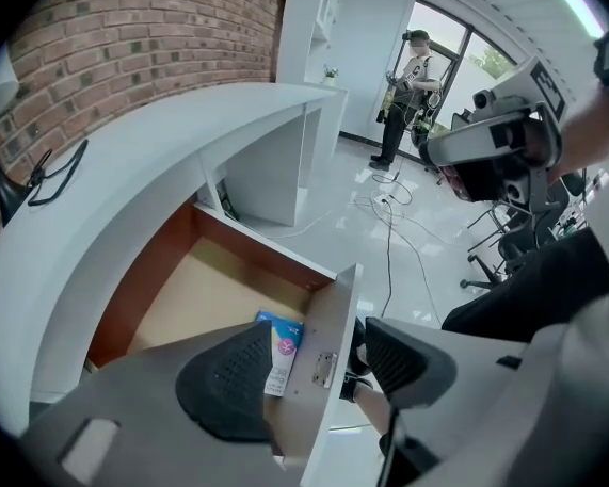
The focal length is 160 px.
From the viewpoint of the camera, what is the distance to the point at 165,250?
0.224m

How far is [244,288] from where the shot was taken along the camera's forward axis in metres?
0.304

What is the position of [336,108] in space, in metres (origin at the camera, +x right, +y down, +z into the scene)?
(0.250, -1.136, 1.096)

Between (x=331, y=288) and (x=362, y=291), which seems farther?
(x=362, y=291)

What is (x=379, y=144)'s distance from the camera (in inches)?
83.48

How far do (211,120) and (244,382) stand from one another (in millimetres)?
219

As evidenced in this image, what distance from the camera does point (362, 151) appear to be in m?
1.932

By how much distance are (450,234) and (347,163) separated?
128.7cm

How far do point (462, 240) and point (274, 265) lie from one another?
1.776 meters

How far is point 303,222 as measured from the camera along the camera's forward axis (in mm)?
1066

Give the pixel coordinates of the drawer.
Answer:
(160, 274)

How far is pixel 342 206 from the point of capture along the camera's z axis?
1.196 meters

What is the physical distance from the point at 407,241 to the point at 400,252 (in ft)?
0.485

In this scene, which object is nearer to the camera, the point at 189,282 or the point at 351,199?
the point at 189,282

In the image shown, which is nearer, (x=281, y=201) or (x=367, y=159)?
(x=281, y=201)

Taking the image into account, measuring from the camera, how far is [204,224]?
0.275 m

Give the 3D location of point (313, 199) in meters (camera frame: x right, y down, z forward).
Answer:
(0.063, -0.332, 1.197)

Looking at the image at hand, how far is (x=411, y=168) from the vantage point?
1.896m
